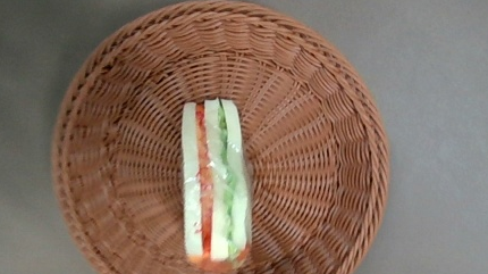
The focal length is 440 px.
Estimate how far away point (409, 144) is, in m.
0.413
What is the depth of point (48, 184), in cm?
45.4
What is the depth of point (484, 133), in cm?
40.5
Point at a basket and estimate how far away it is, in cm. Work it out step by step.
Pixel: (114, 94)
Edge pixels: (85, 63), (355, 266)
Apparent span = √((355 - 85)² + (266 - 63)²) = 338 px
Physical span ≈ 29.0 cm
Distance from the camera = focal length × physical span / apparent span = 440 × 29.0 / 338 = 37.8 cm
